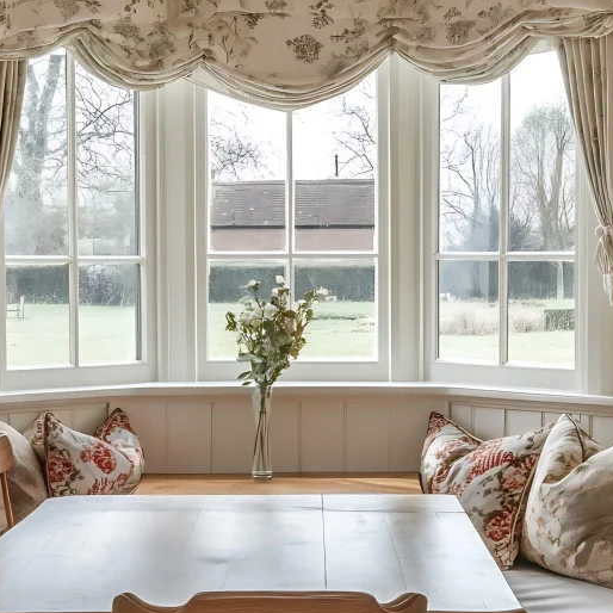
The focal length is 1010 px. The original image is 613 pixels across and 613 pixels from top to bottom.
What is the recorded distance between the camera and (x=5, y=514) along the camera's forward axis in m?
3.28

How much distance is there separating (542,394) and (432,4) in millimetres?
1452

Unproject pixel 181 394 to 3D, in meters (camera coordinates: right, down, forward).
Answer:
(-0.48, 0.33, 3.87)

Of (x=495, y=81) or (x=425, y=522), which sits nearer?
(x=425, y=522)

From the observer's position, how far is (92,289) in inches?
153

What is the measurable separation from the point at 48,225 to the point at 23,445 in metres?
0.84

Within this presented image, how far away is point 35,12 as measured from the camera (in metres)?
3.48

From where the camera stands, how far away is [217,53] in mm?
3743

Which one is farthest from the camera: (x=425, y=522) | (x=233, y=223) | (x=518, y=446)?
(x=233, y=223)

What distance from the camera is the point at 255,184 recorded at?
4.00 m

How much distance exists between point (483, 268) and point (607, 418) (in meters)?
0.72

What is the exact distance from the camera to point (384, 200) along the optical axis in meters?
3.96

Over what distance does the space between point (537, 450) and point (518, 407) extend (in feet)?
1.06

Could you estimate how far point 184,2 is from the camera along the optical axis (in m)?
3.74

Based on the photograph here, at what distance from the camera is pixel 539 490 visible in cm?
319

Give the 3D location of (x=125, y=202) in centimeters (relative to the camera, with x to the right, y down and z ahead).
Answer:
(-70, -41, 395)

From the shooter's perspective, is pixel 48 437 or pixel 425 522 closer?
pixel 425 522

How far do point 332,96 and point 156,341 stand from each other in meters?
1.17

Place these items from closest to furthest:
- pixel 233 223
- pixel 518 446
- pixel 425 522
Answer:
pixel 425 522 < pixel 518 446 < pixel 233 223

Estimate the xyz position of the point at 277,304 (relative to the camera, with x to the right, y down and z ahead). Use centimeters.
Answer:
(-10, -1, 362)

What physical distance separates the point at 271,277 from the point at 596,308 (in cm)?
125

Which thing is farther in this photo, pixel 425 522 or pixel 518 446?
pixel 518 446

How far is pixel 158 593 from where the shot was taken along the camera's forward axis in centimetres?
206
